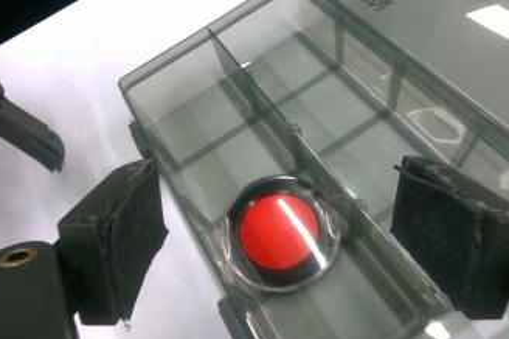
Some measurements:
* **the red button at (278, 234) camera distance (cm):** 17.2
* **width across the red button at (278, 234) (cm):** 3.9
